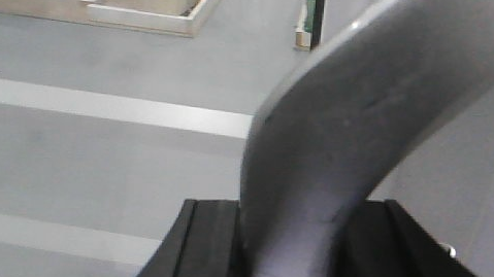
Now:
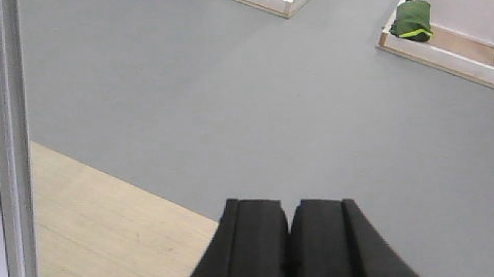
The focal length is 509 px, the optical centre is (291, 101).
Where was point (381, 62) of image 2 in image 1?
[301, 64]
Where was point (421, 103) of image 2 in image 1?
hidden
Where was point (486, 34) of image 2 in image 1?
hidden
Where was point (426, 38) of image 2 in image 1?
hidden
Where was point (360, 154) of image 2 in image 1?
hidden
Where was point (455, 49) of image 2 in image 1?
hidden
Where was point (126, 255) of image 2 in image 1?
out of view
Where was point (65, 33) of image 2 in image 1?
out of view
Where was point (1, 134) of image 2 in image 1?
out of view
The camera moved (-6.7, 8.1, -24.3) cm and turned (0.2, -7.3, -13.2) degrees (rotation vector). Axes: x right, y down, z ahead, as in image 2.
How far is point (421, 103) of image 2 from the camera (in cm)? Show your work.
In image 1: hidden, so can't triangulate
Depth by eye ≈ 235.6 cm
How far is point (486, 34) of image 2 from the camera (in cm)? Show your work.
In image 1: hidden, so can't triangulate
Depth by eye ≈ 310.1 cm
